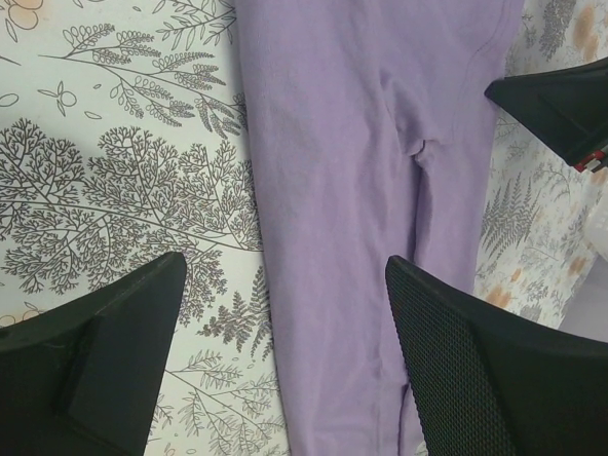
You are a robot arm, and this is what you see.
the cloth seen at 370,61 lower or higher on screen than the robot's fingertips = higher
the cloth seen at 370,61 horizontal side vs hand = right
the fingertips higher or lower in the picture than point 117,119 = lower
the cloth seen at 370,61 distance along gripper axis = 137 mm
